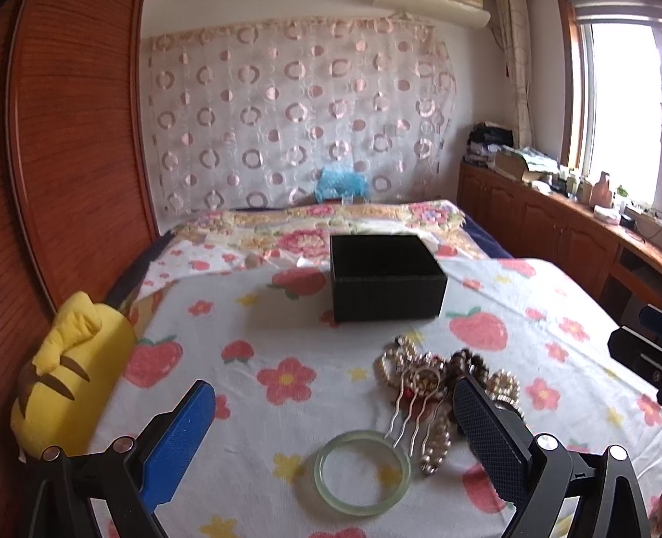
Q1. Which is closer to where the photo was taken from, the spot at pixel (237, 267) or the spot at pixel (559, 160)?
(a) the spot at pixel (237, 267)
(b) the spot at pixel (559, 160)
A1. (a) the spot at pixel (237, 267)

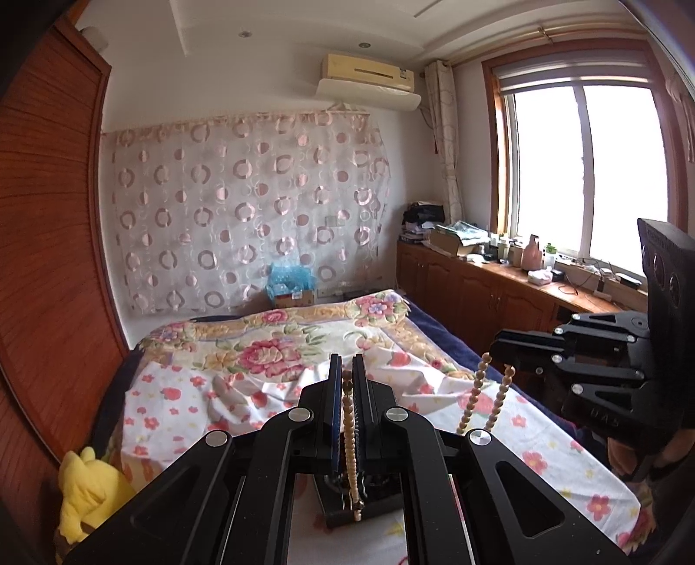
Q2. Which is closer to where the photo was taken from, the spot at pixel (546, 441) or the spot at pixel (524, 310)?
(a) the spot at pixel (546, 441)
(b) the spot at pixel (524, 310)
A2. (a) the spot at pixel (546, 441)

